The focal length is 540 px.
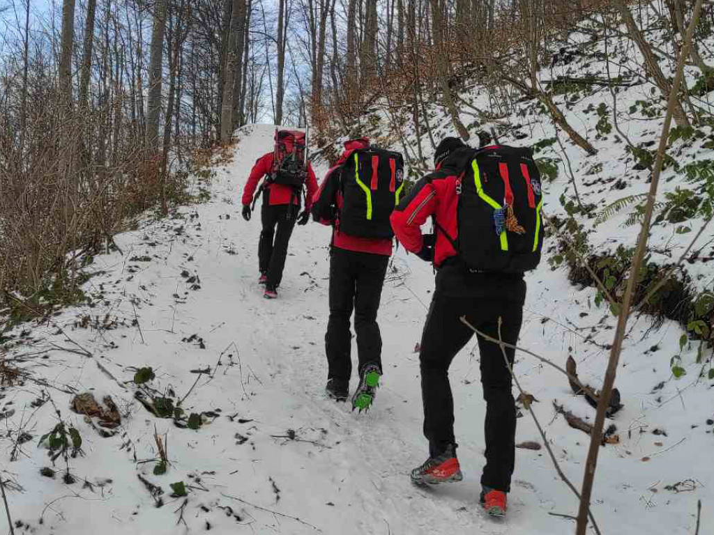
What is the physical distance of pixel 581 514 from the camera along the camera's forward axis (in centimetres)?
104

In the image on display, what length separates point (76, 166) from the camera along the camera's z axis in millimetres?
5809

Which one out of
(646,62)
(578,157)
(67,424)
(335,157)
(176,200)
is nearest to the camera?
(67,424)

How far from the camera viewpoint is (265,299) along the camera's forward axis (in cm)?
681

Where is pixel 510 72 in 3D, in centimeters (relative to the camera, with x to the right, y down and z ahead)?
(270, -347, 980)

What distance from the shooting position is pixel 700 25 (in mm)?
9612

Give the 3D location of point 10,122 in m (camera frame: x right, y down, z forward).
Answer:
(-3.74, -1.56, 5.61)

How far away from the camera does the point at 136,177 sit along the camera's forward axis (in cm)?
882

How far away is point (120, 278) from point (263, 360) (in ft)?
6.59

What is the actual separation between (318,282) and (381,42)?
14.1ft

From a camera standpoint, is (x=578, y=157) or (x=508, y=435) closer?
(x=508, y=435)

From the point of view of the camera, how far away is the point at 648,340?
4.65 meters

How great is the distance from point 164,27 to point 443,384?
11.3 m

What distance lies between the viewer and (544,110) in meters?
9.97

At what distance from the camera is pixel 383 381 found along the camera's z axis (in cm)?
507

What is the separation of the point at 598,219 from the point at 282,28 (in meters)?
27.6

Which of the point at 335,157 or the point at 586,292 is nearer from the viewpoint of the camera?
the point at 586,292

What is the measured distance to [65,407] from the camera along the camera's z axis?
3.20 m

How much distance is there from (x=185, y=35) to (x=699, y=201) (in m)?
9.25

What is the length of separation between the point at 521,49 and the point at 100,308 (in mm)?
9465

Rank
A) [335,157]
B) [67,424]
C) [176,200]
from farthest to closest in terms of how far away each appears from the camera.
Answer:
[335,157] > [176,200] > [67,424]

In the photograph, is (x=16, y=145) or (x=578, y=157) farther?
(x=578, y=157)

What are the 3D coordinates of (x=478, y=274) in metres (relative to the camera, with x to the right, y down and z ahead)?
(0.66, 0.04, 3.02)
